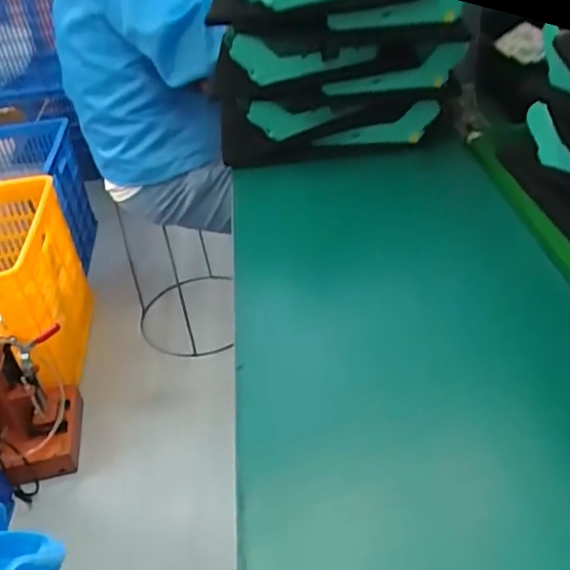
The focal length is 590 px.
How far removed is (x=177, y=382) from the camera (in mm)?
1521

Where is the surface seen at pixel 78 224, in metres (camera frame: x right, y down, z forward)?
(-0.715, -0.211, 2.037)

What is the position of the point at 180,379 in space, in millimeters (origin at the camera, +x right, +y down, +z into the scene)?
(-271, 245, 1530)

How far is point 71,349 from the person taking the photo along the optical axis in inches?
59.34

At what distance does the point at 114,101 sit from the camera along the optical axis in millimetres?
1196

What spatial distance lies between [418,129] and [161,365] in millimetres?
1060

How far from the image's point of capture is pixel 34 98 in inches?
86.08

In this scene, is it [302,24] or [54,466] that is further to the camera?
[54,466]

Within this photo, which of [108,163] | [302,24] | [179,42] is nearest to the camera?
[302,24]

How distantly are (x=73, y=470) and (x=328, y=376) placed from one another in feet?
2.23

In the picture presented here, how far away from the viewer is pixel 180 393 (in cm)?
150.0

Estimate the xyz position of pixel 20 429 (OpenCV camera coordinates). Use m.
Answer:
(-0.592, 0.323, 1.318)

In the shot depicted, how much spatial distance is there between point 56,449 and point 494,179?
3.440ft

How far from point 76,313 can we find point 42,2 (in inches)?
33.96

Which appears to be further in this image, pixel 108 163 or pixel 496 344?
pixel 108 163

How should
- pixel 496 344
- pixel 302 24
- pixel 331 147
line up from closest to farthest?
pixel 302 24, pixel 331 147, pixel 496 344

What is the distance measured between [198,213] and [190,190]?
0.190 ft

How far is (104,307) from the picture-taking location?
165.8 cm

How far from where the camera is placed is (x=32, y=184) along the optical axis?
5.169ft

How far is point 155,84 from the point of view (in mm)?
1155

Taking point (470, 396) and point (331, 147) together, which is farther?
point (470, 396)

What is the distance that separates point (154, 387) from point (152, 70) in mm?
792

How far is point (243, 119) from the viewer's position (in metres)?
0.78
